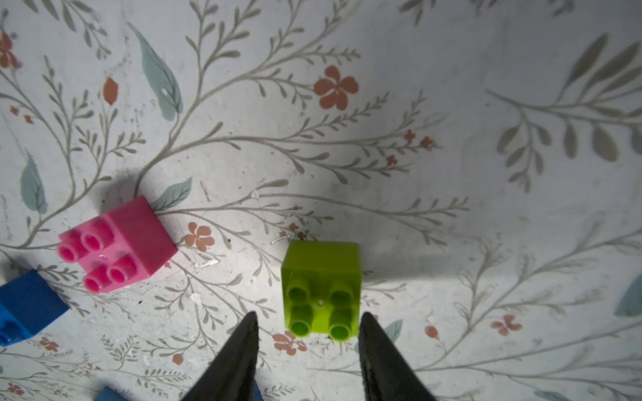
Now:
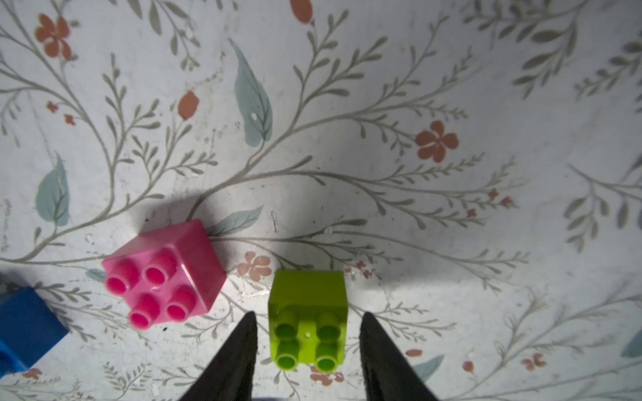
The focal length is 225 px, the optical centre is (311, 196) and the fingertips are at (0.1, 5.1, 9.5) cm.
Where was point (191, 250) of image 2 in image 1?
[126, 220]
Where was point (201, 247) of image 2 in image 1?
[142, 219]
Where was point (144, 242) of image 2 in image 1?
[94, 218]
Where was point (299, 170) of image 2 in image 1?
[214, 137]
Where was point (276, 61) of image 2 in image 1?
[170, 35]
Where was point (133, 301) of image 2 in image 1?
[89, 269]
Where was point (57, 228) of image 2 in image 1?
[41, 215]
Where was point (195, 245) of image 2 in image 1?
[131, 216]
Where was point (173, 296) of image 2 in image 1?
[115, 262]
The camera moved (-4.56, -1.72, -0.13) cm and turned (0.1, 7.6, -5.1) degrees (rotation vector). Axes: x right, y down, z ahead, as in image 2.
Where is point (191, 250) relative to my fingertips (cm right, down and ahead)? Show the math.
Same point in image 1: (126, 220)
Lens distortion: small
Without the rotation = (126, 220) rotated by (-0.1, -7.6, 5.1) degrees = (68, 203)
Shift in x = 68 - 191 = -123 px
Pixels from centre = 68 - 311 = -243 px
Depth = (focal length * move right - pixels from centre * move ahead) / shift = (225 * (-4.56) - (-243) * (-0.13)) / (-123) = (-1026 - 31.59) / (-123) = -1057.59 / (-123) = 8.6 cm
Right of the camera: about -4.6 cm
Down from the camera: about 1.9 cm
Offset = (right, down, depth) - fingertips = (-4.6, 1.9, 8.6) - (0.1, 5.1, 9.5) = (-4.7, -3.2, -0.9) cm
Between the fingers? no
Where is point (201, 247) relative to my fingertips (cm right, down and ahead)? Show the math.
Same point in image 1: (142, 219)
Lens distortion: small
Without the rotation = (142, 219) rotated by (-0.1, -7.6, 5.1) degrees = (88, 204)
Shift in x = 88 - 201 = -113 px
Pixels from centre = 88 - 311 = -223 px
Depth = (focal length * move right - pixels from centre * move ahead) / shift = (225 * (-4.56) - (-223) * (-0.13)) / (-113) = (-1026 - 28.99) / (-113) = -1054.99 / (-113) = 9.3 cm
Right of the camera = (x - centre x) * depth / focal length = (201 - 311) * 9.3 / 225 = -4.5 cm
Down from the camera = (y - centre y) * depth / focal length = (247 - 196) * 9.3 / 225 = 2.1 cm
Offset = (right, down, depth) - fingertips = (-4.5, 2.1, 9.3) - (0.1, 5.1, 9.5) = (-4.6, -3.0, -0.2) cm
Between the fingers? no
